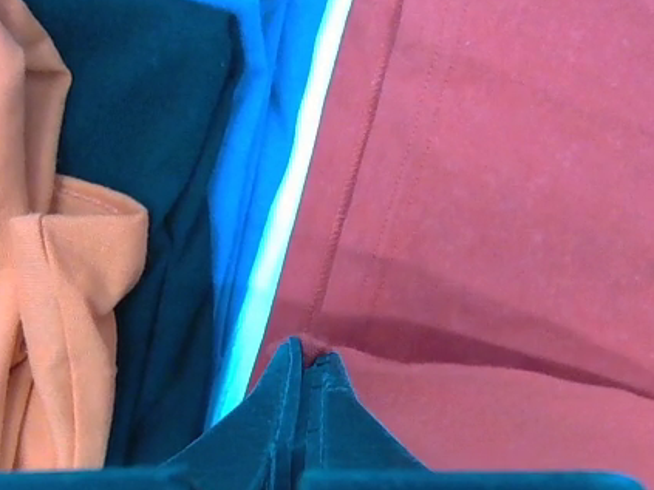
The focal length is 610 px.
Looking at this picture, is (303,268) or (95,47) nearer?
(95,47)

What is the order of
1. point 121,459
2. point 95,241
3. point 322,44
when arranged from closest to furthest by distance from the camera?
point 95,241 < point 121,459 < point 322,44

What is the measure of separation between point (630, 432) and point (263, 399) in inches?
6.37

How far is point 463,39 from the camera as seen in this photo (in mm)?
197

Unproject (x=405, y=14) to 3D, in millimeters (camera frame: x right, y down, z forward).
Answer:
(25, -73, 196)

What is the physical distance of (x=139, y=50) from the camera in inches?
6.31

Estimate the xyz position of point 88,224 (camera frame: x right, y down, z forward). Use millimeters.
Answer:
(-59, -5, 151)

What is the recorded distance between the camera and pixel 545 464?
0.684 ft

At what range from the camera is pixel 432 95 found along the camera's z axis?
0.652 ft

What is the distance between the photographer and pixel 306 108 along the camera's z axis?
0.657 ft

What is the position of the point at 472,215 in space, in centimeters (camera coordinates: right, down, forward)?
(4.9, -1.0, 20.3)

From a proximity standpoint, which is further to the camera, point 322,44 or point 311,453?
point 322,44

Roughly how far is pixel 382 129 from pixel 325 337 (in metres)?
0.072

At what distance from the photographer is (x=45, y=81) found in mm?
163

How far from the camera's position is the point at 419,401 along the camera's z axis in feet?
0.682

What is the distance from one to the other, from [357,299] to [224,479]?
137 mm

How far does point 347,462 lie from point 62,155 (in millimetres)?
131

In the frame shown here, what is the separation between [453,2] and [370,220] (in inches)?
2.89

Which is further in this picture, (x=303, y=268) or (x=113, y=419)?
(x=303, y=268)

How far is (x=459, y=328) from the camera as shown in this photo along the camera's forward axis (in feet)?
0.678

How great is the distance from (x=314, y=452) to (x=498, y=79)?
0.502 feet

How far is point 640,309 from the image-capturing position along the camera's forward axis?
0.205 metres

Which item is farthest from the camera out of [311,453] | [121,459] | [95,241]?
[121,459]
